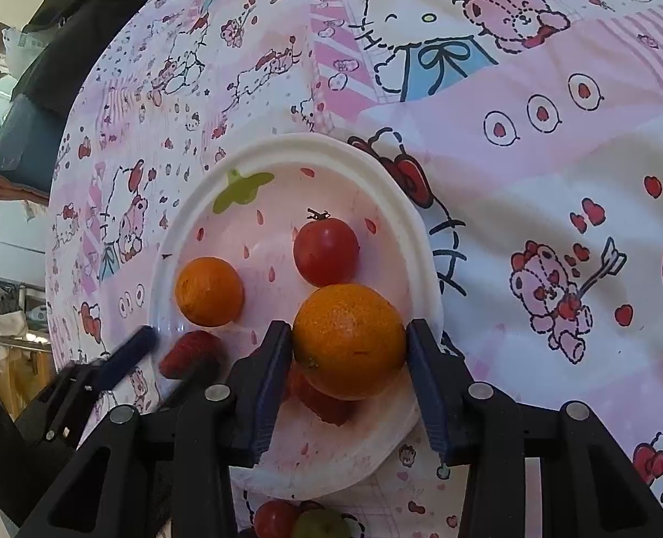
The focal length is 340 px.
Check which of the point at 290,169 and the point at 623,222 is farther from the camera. That would be the point at 290,169.
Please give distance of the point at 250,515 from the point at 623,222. Best guess: 10.1 inches.
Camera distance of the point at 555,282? Somewhere near 4.4 inches.
